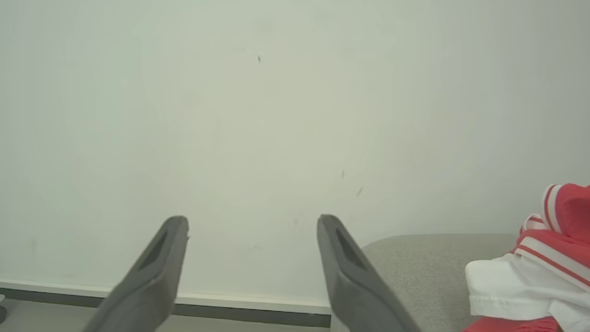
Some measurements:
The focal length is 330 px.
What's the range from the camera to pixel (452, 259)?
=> 41.6 cm
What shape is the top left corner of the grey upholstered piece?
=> Rounded
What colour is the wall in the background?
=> Off-white
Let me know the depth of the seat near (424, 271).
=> 40.1 cm
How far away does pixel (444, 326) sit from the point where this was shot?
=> 31.4 cm
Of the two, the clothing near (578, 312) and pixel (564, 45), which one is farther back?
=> Pixel (564, 45)
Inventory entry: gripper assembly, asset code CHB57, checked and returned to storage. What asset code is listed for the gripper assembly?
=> The gripper assembly's asset code is CHB57.
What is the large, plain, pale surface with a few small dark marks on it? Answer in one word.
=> Wall
